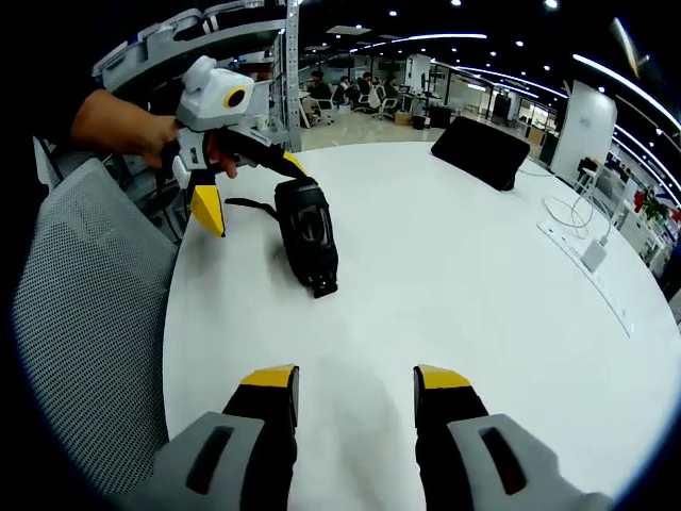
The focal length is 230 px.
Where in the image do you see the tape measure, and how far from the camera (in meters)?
[308,236], 0.184 meters

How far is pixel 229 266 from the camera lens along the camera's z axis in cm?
23.3

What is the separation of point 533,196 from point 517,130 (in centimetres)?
605.6

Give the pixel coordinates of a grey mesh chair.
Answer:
(95, 319)

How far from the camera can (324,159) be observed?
0.459 meters

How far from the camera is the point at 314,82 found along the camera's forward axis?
3404 millimetres

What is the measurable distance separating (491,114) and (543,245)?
614.6 centimetres

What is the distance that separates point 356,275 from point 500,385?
0.571ft

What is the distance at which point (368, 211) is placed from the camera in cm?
30.7

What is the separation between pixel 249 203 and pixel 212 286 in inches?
6.56

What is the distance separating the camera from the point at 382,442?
0.117 m

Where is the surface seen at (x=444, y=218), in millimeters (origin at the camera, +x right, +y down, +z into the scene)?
(136, -61, 300)

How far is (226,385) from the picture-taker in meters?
0.141

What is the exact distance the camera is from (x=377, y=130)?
3.480 meters

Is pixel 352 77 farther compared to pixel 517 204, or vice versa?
pixel 352 77

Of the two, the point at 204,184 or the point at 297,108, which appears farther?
the point at 297,108

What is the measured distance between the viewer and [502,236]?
0.906 ft

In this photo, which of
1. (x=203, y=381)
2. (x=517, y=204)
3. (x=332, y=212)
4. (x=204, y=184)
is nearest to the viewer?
(x=203, y=381)

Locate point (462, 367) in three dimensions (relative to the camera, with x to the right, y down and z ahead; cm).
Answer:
(9.2, 8.7, 15.4)
